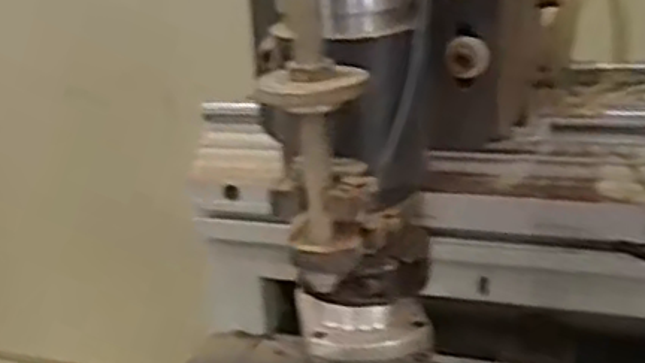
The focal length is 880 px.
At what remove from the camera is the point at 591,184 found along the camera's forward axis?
2.649ft

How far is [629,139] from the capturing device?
79.2 centimetres

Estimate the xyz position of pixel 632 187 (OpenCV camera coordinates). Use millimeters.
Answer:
(268, 7, 798)

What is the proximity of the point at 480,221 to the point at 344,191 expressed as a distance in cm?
42.6

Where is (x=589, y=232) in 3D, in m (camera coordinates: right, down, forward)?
(0.235, 0.046, 0.806)

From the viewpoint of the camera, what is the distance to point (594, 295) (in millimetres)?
868

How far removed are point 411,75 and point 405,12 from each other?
0.038 meters

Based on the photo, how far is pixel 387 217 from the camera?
0.508 metres

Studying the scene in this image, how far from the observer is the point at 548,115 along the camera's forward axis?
0.804m

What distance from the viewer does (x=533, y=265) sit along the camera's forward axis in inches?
34.20

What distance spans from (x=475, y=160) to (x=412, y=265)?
310 millimetres

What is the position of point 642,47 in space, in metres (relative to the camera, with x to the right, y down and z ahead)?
(0.251, -0.105, 0.731)

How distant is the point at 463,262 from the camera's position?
0.869 metres

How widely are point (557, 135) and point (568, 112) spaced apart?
0.074ft

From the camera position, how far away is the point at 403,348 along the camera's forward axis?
538 millimetres

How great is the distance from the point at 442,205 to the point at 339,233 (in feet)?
1.292

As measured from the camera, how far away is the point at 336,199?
1.485 feet
